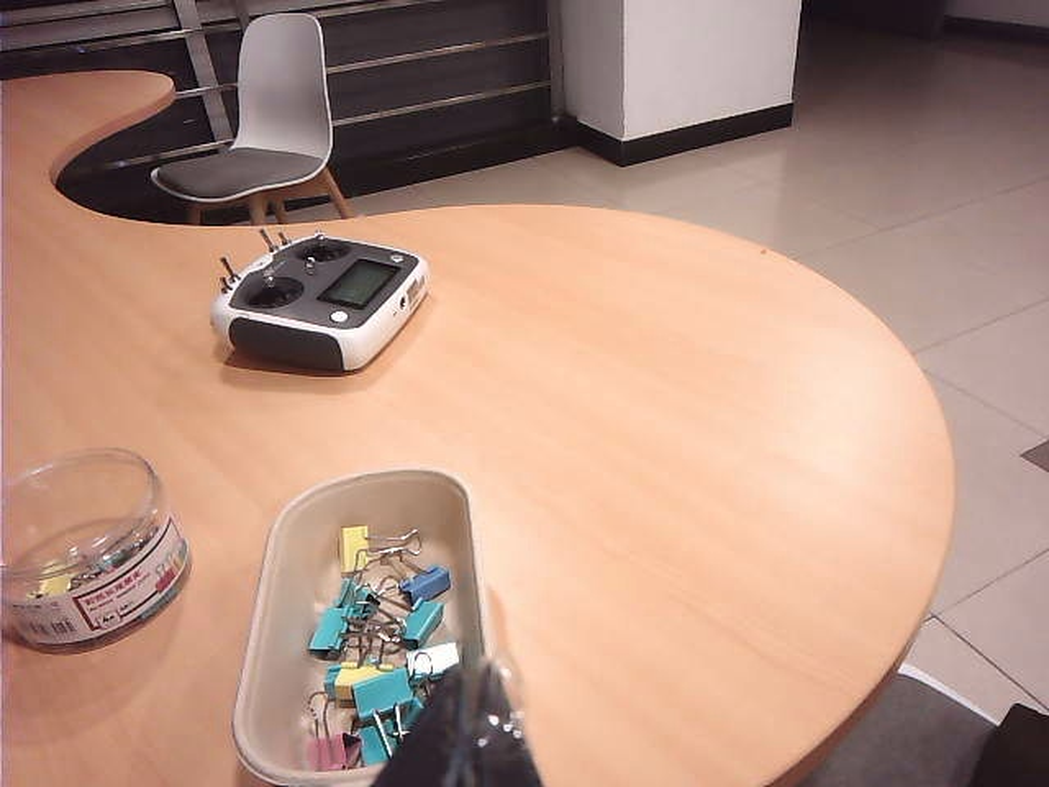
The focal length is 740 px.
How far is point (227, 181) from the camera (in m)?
2.00
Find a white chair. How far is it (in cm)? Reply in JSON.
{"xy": [269, 100], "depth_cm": 220.8}
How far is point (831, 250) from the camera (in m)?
2.53
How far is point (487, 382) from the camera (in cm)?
61.1
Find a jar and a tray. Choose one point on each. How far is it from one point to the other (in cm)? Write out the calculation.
Jar: at (90, 550), depth ≈ 40.8 cm
Tray: at (287, 568), depth ≈ 40.6 cm
Gap across the image ≈ 10.8 cm
Depth gap = 40.8 − 40.6 = 0.2 cm
Total distance = √(gap across the image² + depth gap²) = √(10.8² + 0.2²) = 10.8 cm
